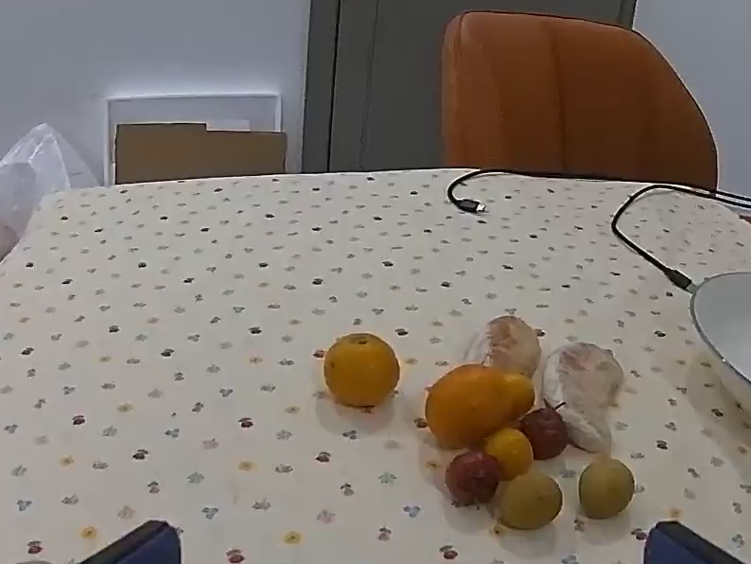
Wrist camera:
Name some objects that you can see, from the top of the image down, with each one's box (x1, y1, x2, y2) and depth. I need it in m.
brown leather chair: [442, 11, 718, 188]; 0.803 m
orange fruit: [323, 333, 400, 408]; 0.357 m
orange fruit: [425, 364, 512, 449]; 0.332 m
orange fruit: [499, 370, 536, 421]; 0.363 m
orange fruit: [482, 427, 533, 480]; 0.326 m
green round fruit: [578, 456, 636, 520]; 0.312 m
green round fruit: [498, 470, 563, 530]; 0.302 m

